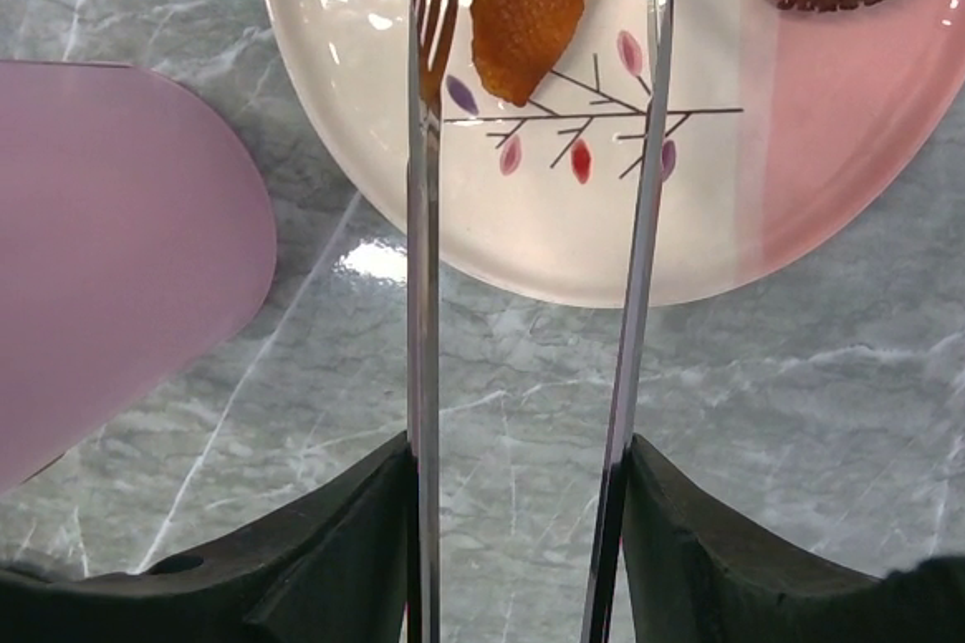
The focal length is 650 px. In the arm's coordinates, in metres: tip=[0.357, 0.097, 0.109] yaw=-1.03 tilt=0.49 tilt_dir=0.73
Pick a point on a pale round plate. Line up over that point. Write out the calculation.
Pale round plate: at (800, 113)
Spot straight below the gripper: (557, 313)
Gap right in the picture: about 0.075 m
Gap up in the picture: about 0.068 m
Picture right, in the arm's axes = (cos(yaw), sin(yaw)) = (cos(-1.03), sin(-1.03)) = (0.515, -0.857)
Picture up, in the arm's axes = (-sin(yaw), cos(yaw)) = (0.857, 0.515)
Move = gap right * picture right + gap up * picture up = 0.075 * (0.515, -0.857) + 0.068 * (0.857, 0.515) = (0.097, -0.029) m
Goal = tip + move = (0.357, 0.097) + (0.097, -0.029) = (0.454, 0.068) m
Length of the move = sqrt(0.097^2 + (-0.029)^2) = 0.101 m
Already lined up (within 0.02 m)? 0.101 >= 0.02, so no
